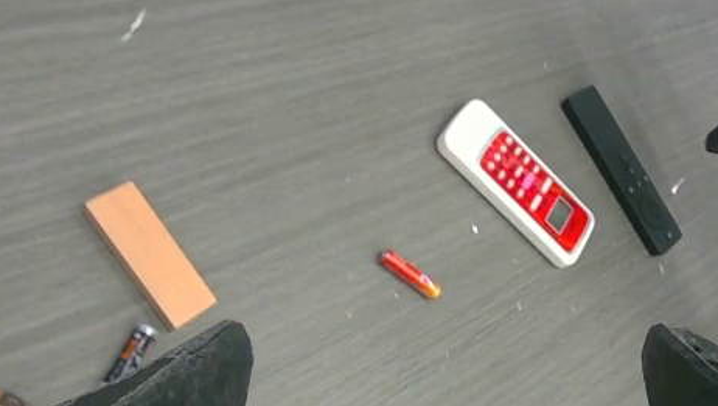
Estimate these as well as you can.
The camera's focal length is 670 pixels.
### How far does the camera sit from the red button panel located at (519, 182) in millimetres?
469mm

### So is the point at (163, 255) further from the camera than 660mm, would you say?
no

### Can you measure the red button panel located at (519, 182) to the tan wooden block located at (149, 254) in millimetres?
249mm

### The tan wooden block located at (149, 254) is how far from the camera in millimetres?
355mm

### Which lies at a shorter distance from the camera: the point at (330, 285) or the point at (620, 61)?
the point at (330, 285)

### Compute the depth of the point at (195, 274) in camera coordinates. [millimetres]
360mm

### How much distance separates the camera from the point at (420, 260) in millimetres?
434mm

